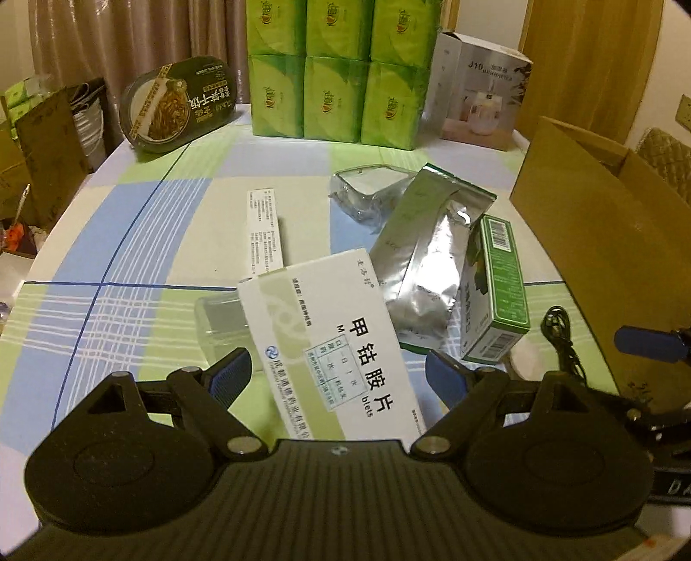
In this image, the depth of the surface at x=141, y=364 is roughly 7.8 in.
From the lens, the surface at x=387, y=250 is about 9.4 in away.
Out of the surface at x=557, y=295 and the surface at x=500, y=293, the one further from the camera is the surface at x=557, y=295.
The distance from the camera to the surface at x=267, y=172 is 14.7 in.
